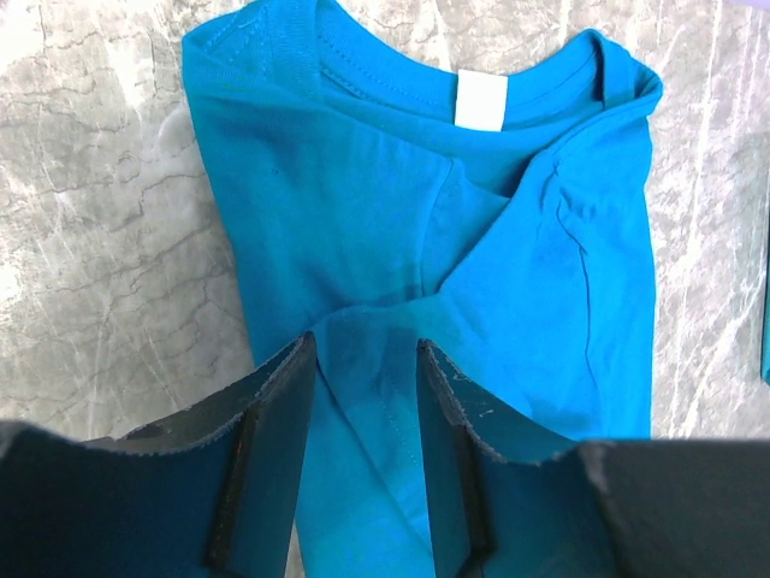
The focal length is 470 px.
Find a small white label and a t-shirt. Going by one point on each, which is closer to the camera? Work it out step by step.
Small white label: pixel (483, 93), depth ≈ 18.7 cm
T-shirt: pixel (389, 225), depth ≈ 16.5 cm
Depths: 16.5 < 18.7
Closer: t-shirt
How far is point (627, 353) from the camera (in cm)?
25.8
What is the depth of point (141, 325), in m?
0.135
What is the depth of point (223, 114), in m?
0.136
